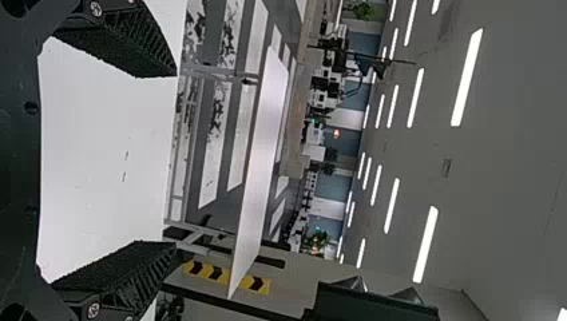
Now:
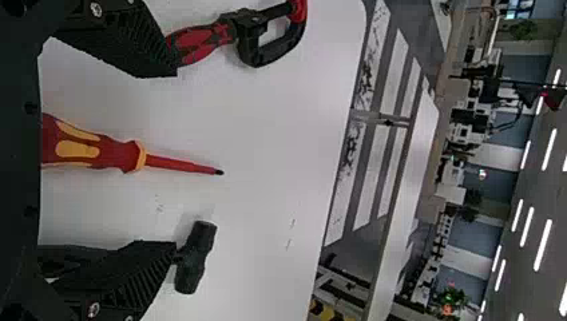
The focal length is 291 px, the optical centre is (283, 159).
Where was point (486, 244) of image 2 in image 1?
[341, 191]
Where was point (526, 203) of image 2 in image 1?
[366, 155]
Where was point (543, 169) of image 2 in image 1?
[376, 127]
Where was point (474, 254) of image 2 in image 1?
[333, 201]
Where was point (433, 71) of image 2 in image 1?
[294, 39]
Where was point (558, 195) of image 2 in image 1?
[385, 146]
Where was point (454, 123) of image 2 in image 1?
[313, 89]
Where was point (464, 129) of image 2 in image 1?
[322, 94]
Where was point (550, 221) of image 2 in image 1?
[380, 166]
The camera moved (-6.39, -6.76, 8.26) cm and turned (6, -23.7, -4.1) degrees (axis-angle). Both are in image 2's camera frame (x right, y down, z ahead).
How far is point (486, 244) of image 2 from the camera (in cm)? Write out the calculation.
Match in image 1: (341, 191)
Lens distortion: small
Corrected for the turn = (341, 191) rotated by (-6, 23.7, 4.1) degrees = (485, 242)
Disparity in y = 242 - 244 = -2 px, too small to triangulate
Depth ≈ 1090.5 cm
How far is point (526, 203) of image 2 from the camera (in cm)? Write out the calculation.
Match in image 1: (366, 155)
Lens distortion: small
Corrected for the turn = (366, 155) rotated by (-6, 23.7, 4.1) degrees = (524, 201)
Disparity in x = 524 - 526 = -2 px, too small to triangulate
Depth ≈ 866.5 cm
